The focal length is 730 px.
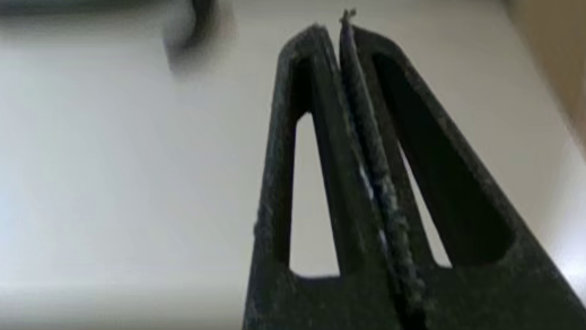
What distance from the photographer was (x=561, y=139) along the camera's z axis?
40.3 centimetres

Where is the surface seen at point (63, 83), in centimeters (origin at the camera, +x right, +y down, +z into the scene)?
(-14.4, -5.1, 44.0)

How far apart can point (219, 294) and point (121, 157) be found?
98 millimetres

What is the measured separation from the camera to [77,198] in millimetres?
378

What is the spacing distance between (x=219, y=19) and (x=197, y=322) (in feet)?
0.701

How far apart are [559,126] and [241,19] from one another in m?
0.213

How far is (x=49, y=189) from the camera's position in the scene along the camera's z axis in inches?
15.06

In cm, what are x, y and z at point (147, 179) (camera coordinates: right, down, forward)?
(-7.9, 0.7, 38.8)

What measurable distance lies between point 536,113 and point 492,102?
0.080 feet

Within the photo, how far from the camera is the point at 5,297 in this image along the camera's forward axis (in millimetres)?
361

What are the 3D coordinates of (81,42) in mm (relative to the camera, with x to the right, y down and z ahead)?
(-142, -82, 470)

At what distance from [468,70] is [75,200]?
0.243m

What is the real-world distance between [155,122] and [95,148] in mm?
37

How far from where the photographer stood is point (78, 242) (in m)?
0.359

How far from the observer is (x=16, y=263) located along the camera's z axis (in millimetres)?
351

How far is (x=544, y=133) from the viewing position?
0.405 meters

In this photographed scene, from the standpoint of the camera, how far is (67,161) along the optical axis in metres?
0.397

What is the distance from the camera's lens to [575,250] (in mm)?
358
